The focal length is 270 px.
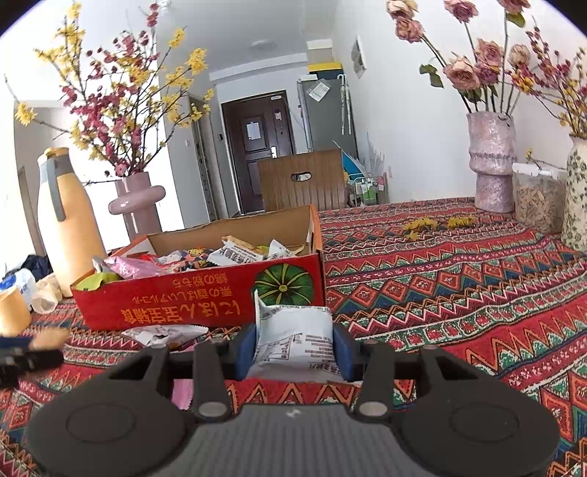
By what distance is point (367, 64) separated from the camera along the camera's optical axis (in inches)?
64.54

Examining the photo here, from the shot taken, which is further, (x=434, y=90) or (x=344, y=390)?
(x=434, y=90)

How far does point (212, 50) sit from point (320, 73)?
1.665 meters

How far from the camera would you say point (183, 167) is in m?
2.855

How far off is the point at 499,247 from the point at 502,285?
0.133 m

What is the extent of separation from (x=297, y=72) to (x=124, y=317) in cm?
468.9

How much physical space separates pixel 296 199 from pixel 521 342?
1.127 metres

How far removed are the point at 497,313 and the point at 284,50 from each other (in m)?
4.371

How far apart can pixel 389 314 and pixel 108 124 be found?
0.578 m

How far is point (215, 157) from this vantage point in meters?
3.679

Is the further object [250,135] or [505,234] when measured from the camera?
[250,135]

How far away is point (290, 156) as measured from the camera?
1.185 meters

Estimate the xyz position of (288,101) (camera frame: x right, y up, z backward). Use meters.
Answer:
(-0.101, 2.713, -3.958)

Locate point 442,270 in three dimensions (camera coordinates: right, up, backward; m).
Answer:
(0.186, -0.007, -0.307)

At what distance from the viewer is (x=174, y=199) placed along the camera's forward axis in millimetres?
2649

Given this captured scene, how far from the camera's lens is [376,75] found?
1.520 meters

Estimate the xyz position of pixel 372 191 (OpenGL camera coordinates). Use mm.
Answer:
(556, 522, -1847)

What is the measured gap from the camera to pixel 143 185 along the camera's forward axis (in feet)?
1.741

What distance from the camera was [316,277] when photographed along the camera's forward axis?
0.797 ft

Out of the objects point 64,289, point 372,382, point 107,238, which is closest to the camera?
point 372,382

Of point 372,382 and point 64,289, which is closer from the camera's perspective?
point 372,382

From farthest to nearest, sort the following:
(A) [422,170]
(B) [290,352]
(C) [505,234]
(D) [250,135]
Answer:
(D) [250,135]
(A) [422,170]
(C) [505,234]
(B) [290,352]

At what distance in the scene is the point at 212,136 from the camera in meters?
3.642
